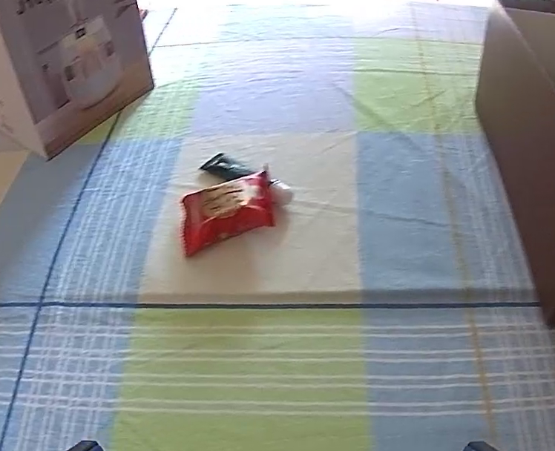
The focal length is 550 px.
the checked cloth @ 250,375 depth (from camera) ... 12.3 inches
the dark green tube @ 224,165 depth estimate ... 16.8 inches
the red crinkly snack packet @ 228,208 z distance from camera ... 14.5 inches
range to the spot at pixel 162,231 ... 15.5 inches
closest to lens, the spot at pixel 521,304 or the spot at pixel 381,55 ... the spot at pixel 521,304
the spot at pixel 358,282/the spot at pixel 327,126 farther from lens ... the spot at pixel 327,126
